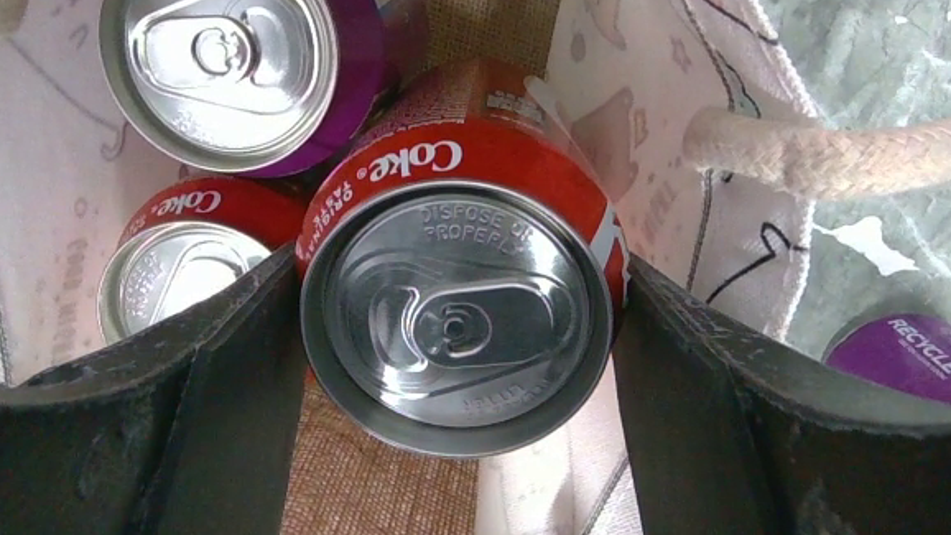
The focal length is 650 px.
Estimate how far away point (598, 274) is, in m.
0.114
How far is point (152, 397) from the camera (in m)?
0.073
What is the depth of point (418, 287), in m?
0.113
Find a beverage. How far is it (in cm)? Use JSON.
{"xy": [461, 249], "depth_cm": 11.1}
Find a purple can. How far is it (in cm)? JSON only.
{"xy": [252, 51], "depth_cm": 13.9}
